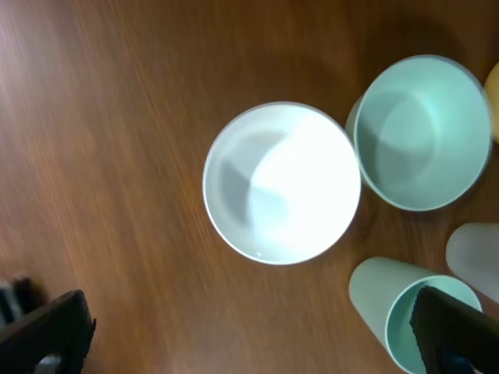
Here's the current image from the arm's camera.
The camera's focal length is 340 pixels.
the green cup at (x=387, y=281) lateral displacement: right 10.0 centimeters
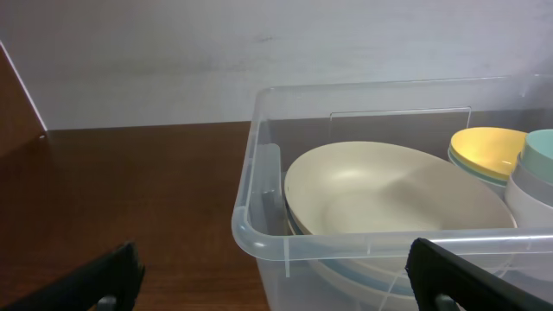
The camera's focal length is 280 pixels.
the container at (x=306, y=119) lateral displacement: right 4.0 centimeters
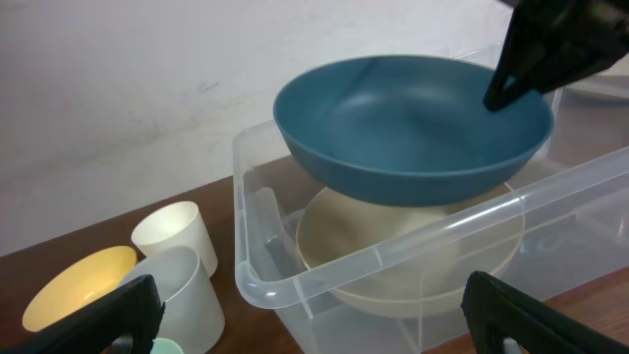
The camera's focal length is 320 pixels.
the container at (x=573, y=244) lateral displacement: right 18.4 centimeters
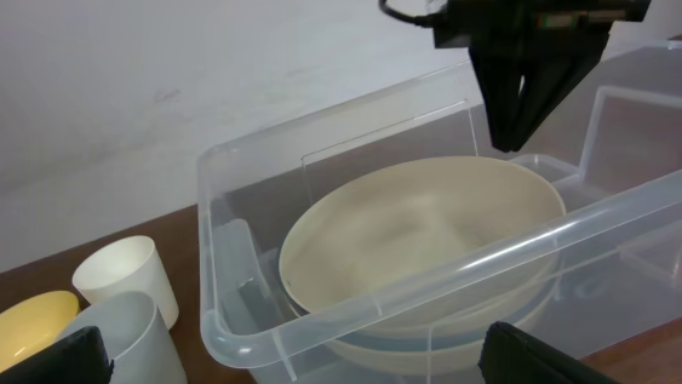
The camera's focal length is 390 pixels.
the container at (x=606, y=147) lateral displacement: right 29.1 centimeters
